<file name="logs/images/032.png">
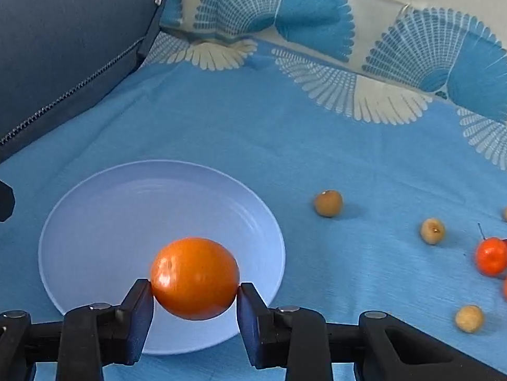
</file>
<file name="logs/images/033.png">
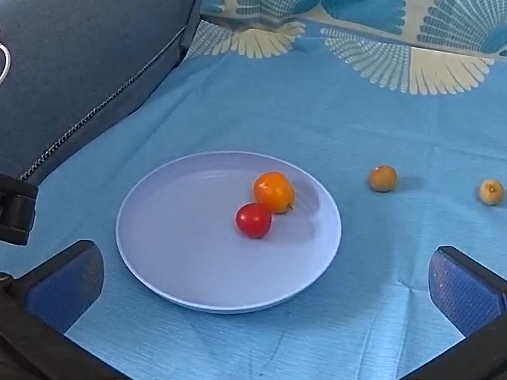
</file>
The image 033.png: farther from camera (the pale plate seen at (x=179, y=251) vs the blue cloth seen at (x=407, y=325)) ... The pale plate
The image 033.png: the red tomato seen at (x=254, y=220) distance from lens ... 43 cm
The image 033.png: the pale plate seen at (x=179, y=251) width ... 19 cm
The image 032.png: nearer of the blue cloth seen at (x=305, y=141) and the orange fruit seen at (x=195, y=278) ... The orange fruit
